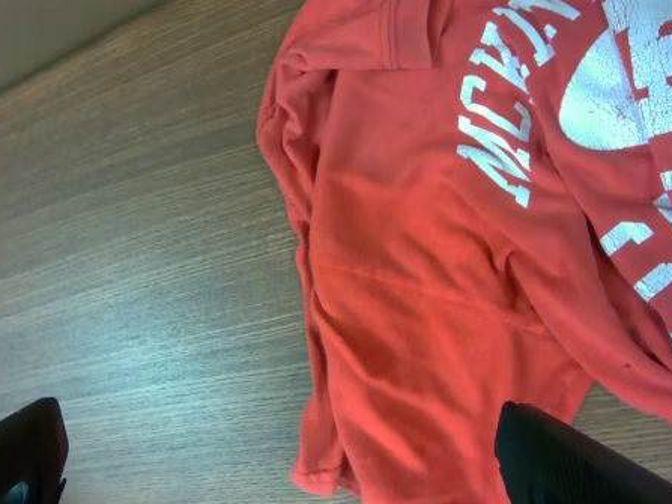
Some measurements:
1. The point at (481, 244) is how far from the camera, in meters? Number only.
0.229
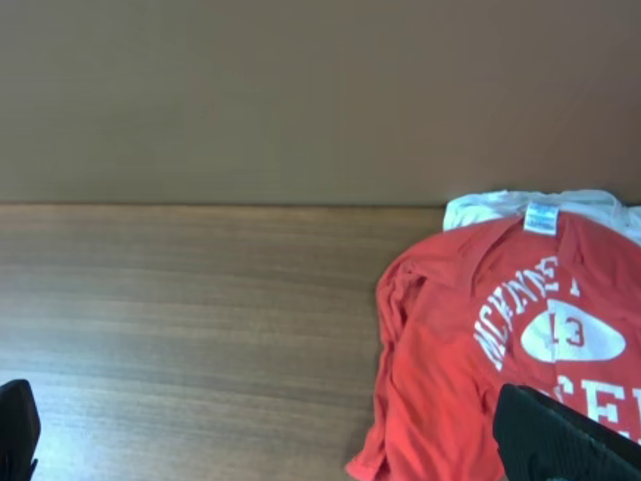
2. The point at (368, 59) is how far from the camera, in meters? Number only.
0.399
